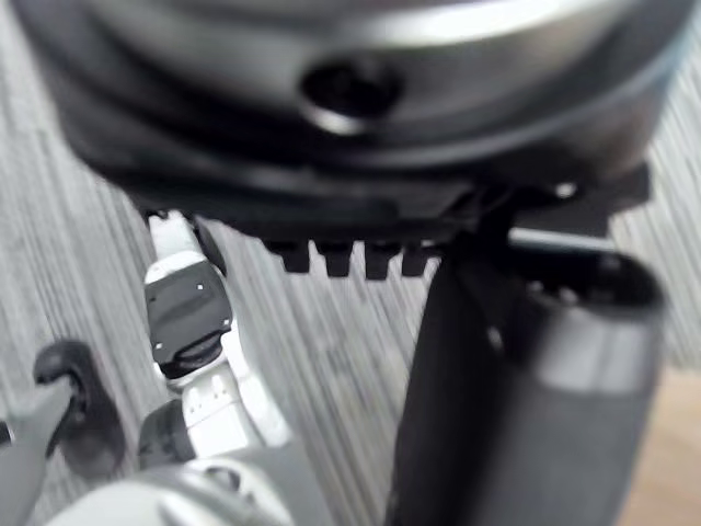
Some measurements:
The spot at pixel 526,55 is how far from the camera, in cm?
Looks like 4.4 cm.
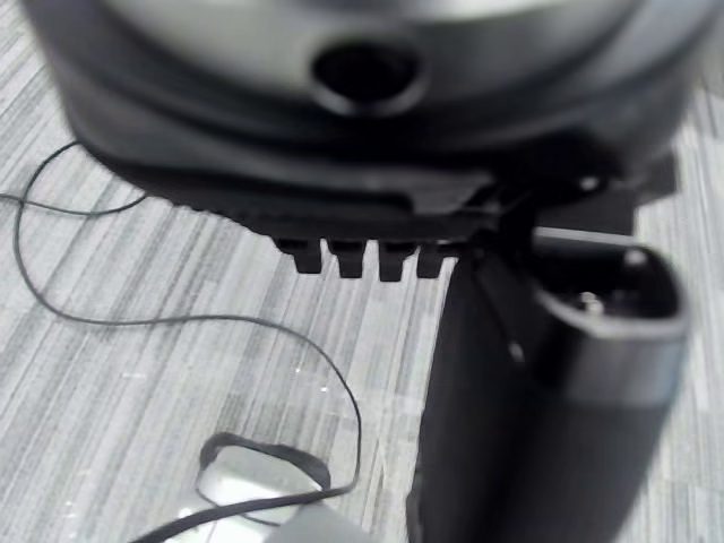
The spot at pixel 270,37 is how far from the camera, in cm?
Looks like 3.8 cm.
